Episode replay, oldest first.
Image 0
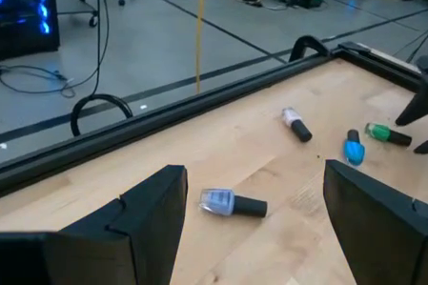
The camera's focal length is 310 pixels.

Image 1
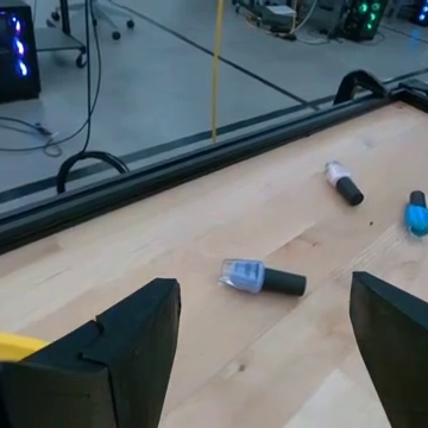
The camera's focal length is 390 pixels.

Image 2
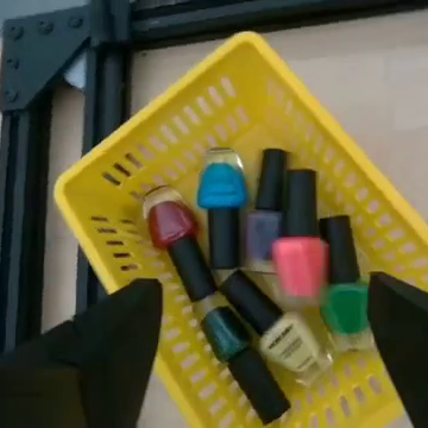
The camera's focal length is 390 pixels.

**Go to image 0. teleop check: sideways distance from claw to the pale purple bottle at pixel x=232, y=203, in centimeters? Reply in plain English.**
The left-right offset of the pale purple bottle at pixel x=232, y=203 with respect to the end effector is 0.5 centimeters to the left.

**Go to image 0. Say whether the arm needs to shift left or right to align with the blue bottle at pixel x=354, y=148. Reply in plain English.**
With the gripper as reference, the blue bottle at pixel x=354, y=148 sits to the right.

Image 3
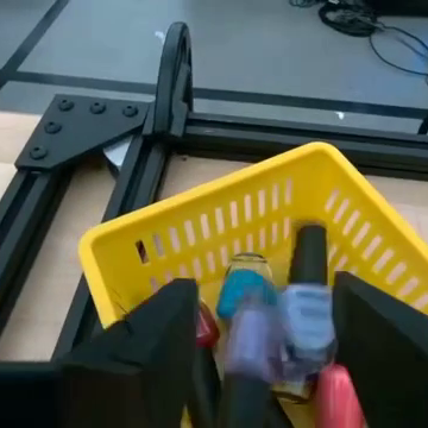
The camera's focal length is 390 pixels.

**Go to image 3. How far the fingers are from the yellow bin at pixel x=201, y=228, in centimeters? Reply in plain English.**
The yellow bin at pixel x=201, y=228 sits 5.9 centimeters from the gripper's fingertips.

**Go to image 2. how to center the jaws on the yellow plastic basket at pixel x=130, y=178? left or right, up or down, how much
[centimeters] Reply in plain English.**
Lining up the fingers on the yellow plastic basket at pixel x=130, y=178 means moving them 5.8 centimeters to the left and 0.9 centimeters up.

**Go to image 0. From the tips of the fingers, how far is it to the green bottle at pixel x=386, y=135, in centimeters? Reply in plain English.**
The distance separating the green bottle at pixel x=386, y=135 from the fingertips is 39.7 centimeters.

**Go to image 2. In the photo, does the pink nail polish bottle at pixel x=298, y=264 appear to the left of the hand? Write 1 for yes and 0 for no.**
0

